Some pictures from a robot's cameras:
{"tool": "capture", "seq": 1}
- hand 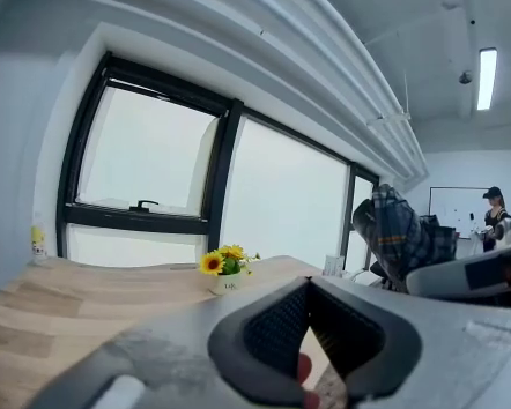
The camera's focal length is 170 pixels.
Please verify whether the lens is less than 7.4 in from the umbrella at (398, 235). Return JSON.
{"result": true}
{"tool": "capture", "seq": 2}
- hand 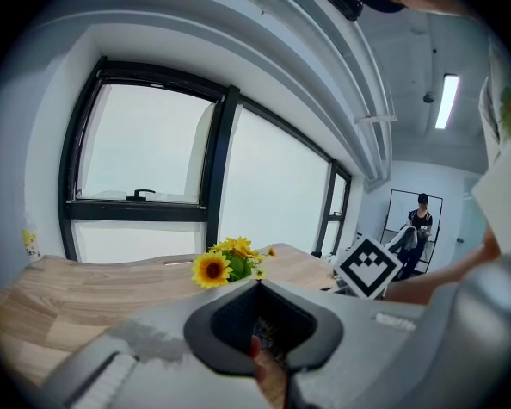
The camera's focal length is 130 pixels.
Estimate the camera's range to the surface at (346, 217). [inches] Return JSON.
{"result_in": 87.2}
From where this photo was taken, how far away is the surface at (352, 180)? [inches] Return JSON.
{"result_in": 85.3}
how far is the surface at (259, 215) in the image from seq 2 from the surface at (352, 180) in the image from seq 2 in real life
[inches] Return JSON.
{"result_in": 85.9}
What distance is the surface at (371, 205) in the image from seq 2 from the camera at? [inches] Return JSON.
{"result_in": 97.0}
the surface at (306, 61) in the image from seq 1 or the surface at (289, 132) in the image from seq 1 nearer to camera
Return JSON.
{"result": "surface at (306, 61) in the image from seq 1"}
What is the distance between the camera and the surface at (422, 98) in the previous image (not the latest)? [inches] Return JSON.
{"result_in": 67.5}
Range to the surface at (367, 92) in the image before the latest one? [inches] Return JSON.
{"result_in": 37.7}
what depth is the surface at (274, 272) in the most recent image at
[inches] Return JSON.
{"result_in": 19.6}
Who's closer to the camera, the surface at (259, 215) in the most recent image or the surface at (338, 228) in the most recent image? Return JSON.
{"result": "surface at (259, 215) in the most recent image"}
